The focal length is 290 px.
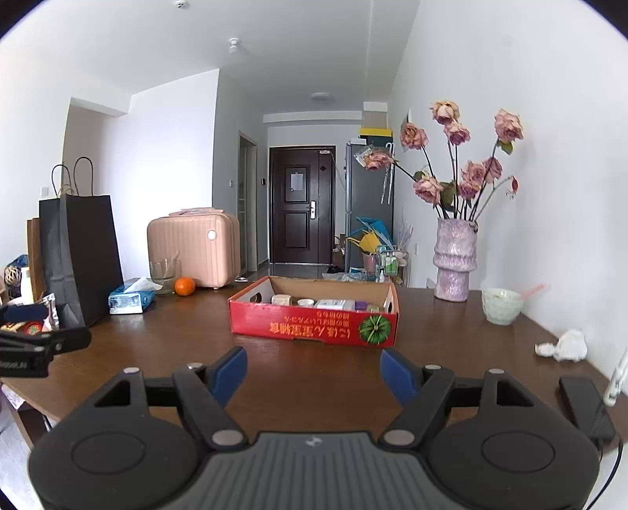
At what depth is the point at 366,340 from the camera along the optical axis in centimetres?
52.3

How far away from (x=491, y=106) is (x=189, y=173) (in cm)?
298.5

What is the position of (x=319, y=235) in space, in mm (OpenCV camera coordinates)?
(75, -847, 5166)

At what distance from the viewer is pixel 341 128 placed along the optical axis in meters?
4.62

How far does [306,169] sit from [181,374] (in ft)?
17.14

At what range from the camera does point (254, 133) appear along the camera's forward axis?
4.10 m

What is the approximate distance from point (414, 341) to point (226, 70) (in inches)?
138.96

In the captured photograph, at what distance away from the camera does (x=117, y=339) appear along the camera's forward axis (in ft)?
1.67

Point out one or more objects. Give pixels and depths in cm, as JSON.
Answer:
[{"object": "red box", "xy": [314, 328], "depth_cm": 53.7}]

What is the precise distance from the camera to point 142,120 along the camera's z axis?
2747 mm

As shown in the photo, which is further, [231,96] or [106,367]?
[231,96]

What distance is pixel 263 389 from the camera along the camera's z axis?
0.39 metres

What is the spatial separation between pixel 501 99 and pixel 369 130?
2.83m

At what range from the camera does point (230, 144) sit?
327.5 cm

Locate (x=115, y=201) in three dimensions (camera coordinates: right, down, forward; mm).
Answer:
(-2567, -1052, 3012)

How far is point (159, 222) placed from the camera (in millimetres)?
837

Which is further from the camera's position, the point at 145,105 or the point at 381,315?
the point at 145,105

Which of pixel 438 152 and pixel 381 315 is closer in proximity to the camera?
pixel 381 315
